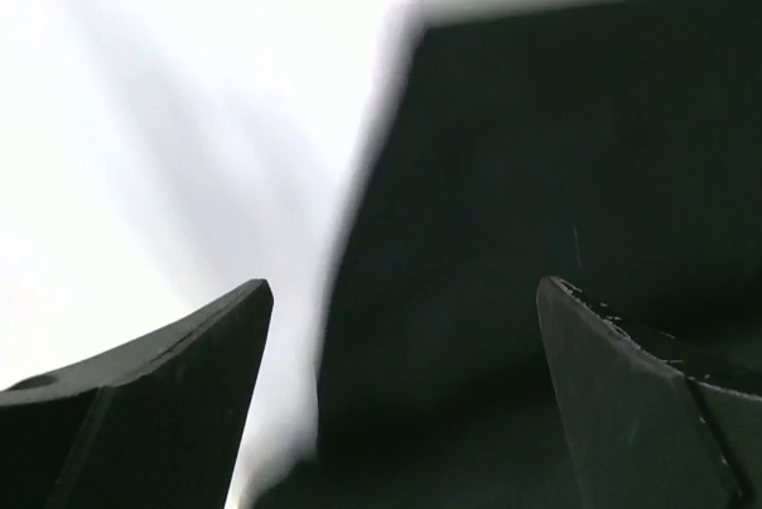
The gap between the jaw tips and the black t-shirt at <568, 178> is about 0.12 m.
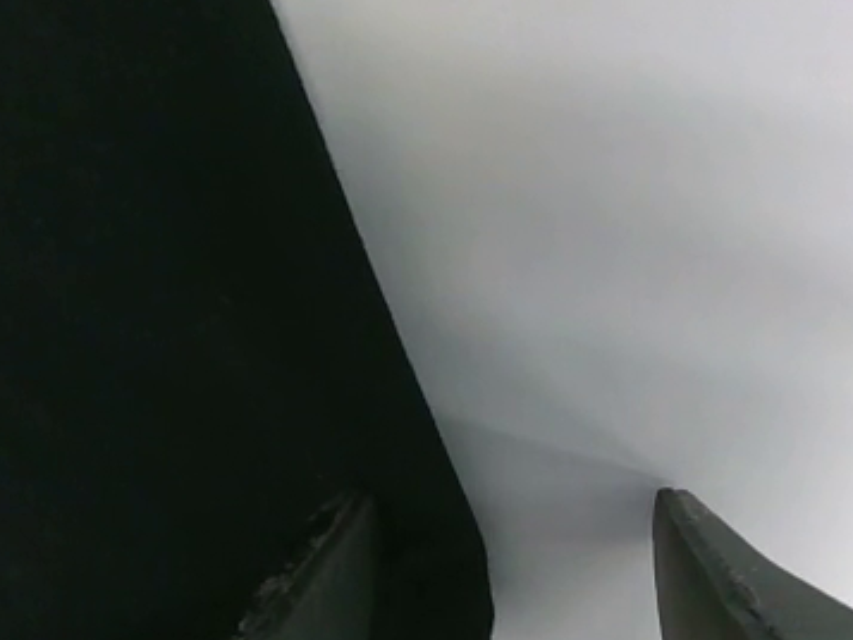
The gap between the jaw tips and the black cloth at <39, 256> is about 0.08 m.
